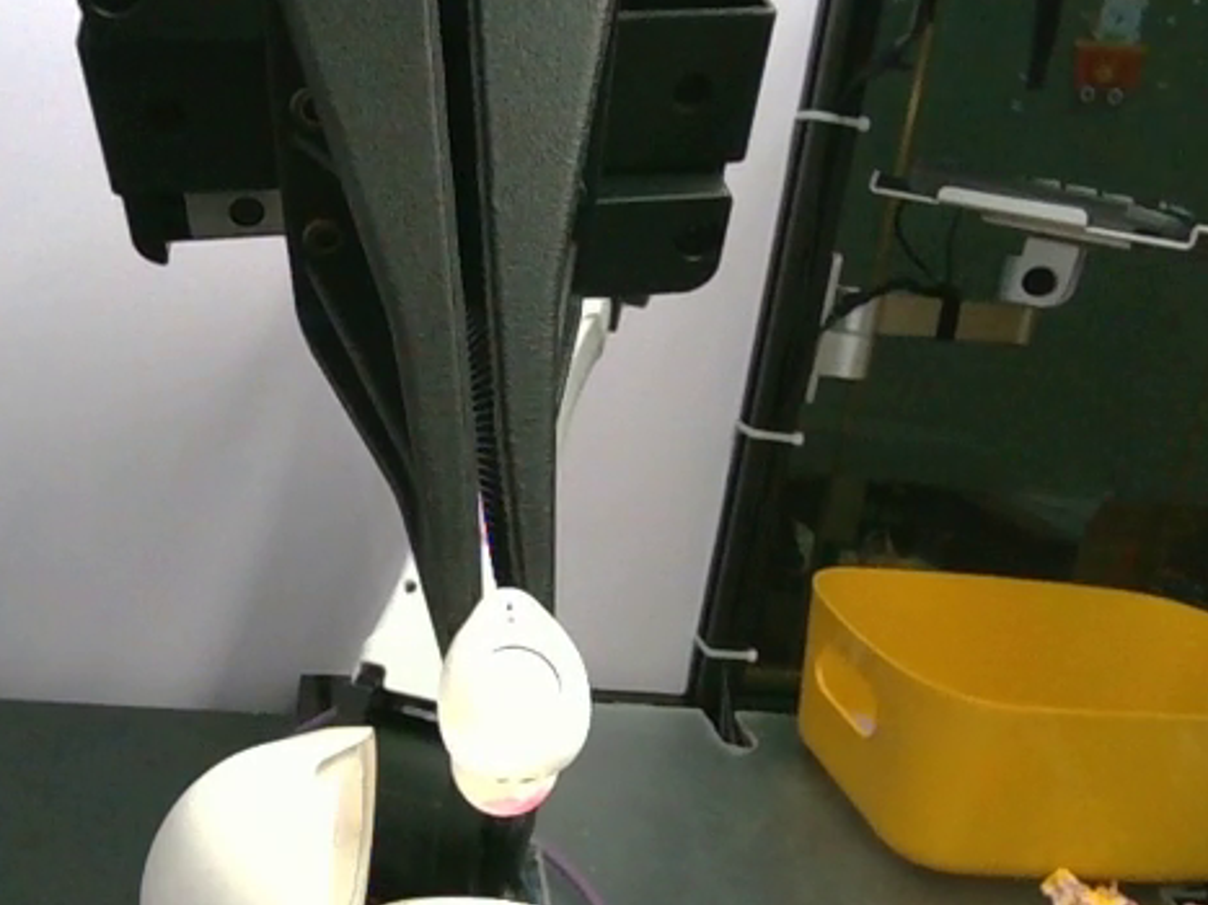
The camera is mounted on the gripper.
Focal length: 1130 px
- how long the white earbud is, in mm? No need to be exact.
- About 24mm
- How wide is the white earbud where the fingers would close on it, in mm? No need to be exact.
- About 15mm
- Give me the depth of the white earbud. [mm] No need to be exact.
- About 113mm
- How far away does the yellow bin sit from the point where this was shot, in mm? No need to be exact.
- About 601mm
